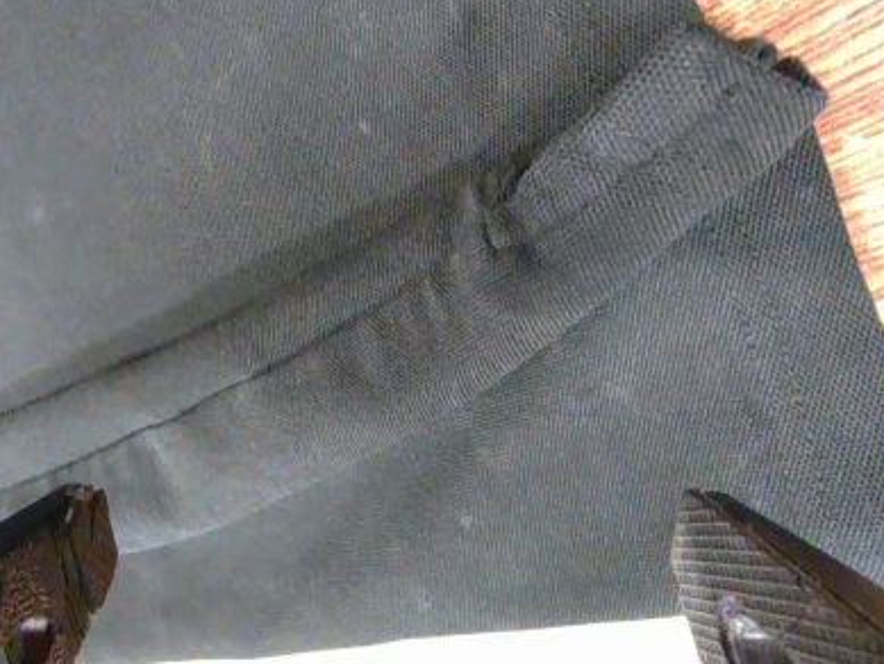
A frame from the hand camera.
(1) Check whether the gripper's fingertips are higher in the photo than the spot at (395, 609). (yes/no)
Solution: Yes.
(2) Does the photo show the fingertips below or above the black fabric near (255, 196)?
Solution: In the photo, the fingertips are below the black fabric near (255, 196).
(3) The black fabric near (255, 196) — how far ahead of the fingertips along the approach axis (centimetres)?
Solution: Roughly 8.5 centimetres ahead of the tips.
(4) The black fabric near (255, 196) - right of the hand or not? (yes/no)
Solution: no
